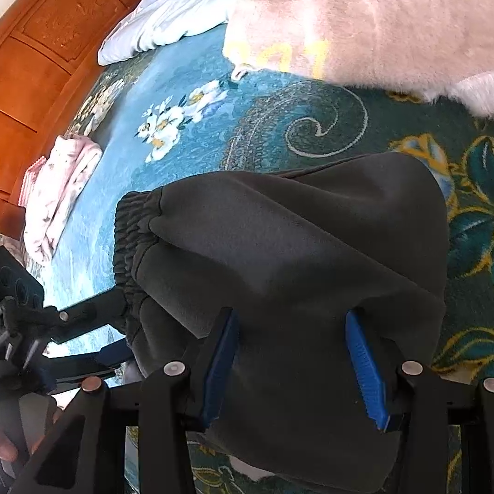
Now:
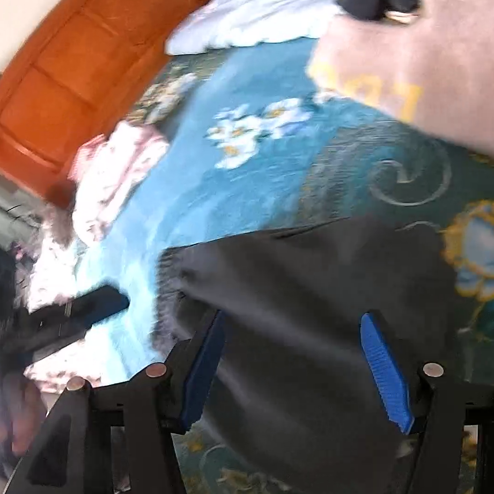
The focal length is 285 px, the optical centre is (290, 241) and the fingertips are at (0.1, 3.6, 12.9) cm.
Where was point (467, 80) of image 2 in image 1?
[375, 25]
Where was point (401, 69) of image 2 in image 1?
[309, 29]
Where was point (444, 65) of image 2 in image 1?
[350, 16]
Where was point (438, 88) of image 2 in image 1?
[346, 39]
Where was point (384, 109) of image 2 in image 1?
[296, 72]
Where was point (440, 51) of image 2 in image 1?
[345, 4]
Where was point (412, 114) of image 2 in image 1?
[323, 69]
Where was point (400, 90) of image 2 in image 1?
[310, 49]
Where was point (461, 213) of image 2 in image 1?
[385, 153]
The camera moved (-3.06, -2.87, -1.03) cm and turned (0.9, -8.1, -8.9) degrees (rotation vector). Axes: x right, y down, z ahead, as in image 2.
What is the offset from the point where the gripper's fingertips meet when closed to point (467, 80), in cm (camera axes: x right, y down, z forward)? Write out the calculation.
Same point in image 1: (375, 25)
Lens distortion: too large to triangulate
Estimated depth ≈ 19.2 cm
Right of the camera ≈ 16.3 cm
Down from the camera ≈ -14.8 cm
Offset = (right, down, depth) - fingertips = (16.3, -14.8, 19.2) - (0.1, 3.6, 12.9) = (16.2, -18.4, 6.3) cm
Between the fingers? no
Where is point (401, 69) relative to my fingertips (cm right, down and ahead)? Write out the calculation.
Same point in image 1: (309, 29)
Lens distortion: too large to triangulate
Estimated depth ≈ 24.0 cm
Right of the camera ≈ 11.6 cm
Down from the camera ≈ -18.0 cm
Offset = (right, down, depth) - fingertips = (11.6, -18.0, 24.0) - (0.1, 3.6, 12.9) = (11.5, -21.6, 11.1) cm
Between the fingers? no
